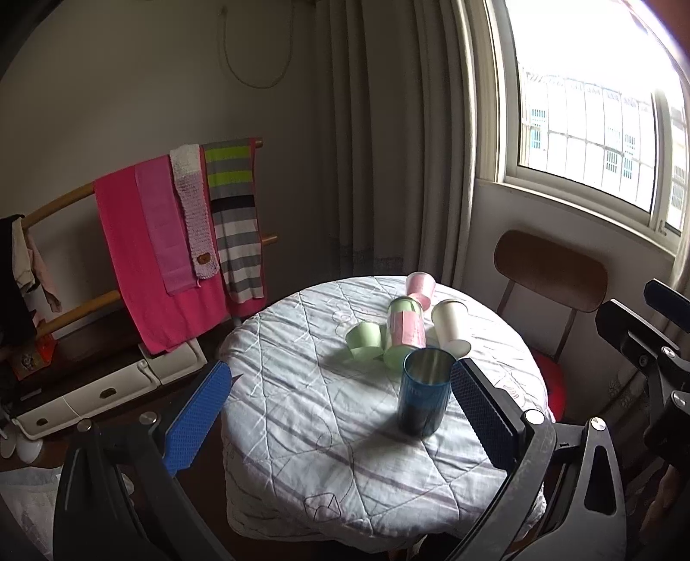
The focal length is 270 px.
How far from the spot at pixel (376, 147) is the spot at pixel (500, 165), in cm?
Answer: The distance is about 55.9 centimetres.
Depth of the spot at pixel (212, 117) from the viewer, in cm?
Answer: That's 106.2 centimetres.
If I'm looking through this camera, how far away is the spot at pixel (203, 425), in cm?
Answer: Its depth is about 8.1 centimetres.
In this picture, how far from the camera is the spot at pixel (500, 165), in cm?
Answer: It's about 78.8 centimetres away.
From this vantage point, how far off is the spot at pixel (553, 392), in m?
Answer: The depth is 0.572 metres.
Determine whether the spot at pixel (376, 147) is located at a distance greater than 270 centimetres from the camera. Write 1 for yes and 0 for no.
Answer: 0
